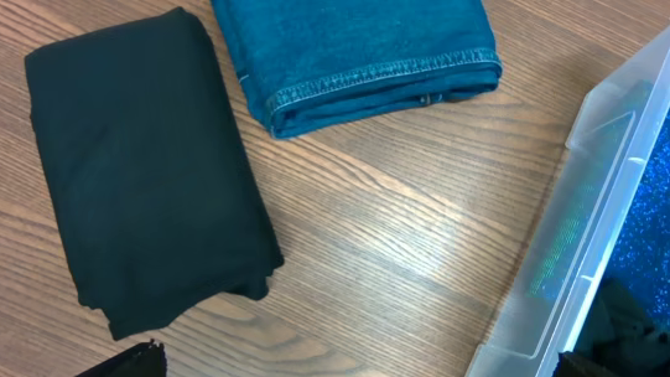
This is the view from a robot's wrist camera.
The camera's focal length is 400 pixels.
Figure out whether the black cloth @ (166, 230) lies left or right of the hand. Left.
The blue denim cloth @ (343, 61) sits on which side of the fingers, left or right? Left.
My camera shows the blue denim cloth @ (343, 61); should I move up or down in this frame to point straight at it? Up.
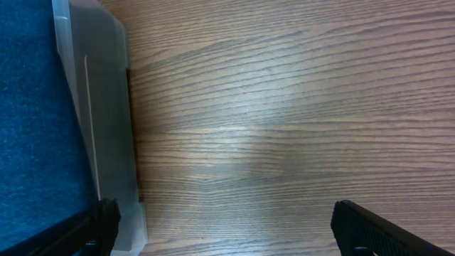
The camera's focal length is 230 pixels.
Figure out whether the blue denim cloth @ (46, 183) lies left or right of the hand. Left.
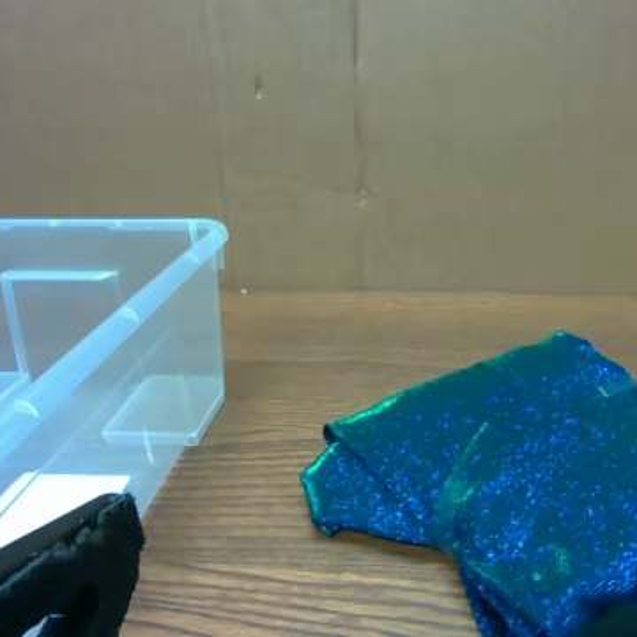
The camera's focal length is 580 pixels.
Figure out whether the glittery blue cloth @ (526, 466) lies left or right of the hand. Right.
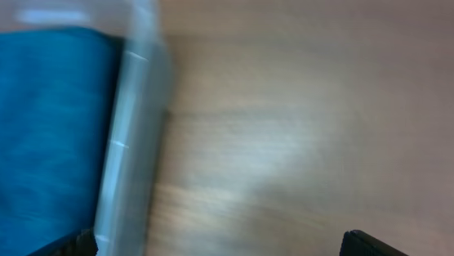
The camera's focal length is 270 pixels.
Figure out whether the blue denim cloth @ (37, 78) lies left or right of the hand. Left.
